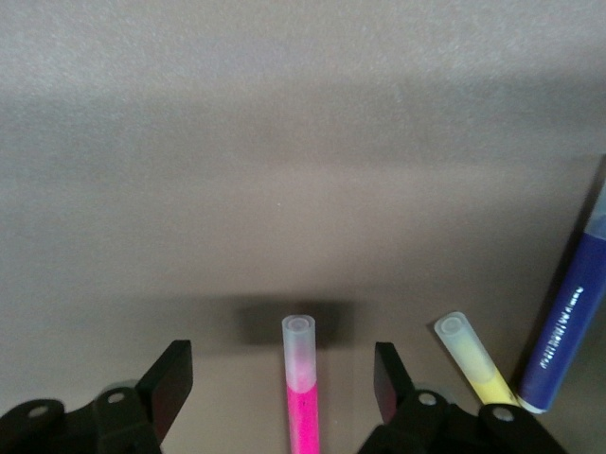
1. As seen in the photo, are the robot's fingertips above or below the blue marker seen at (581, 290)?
Below
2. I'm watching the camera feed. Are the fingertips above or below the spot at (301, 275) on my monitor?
Below
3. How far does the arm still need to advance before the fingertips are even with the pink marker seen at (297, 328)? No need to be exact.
1 cm
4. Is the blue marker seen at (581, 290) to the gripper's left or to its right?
Right
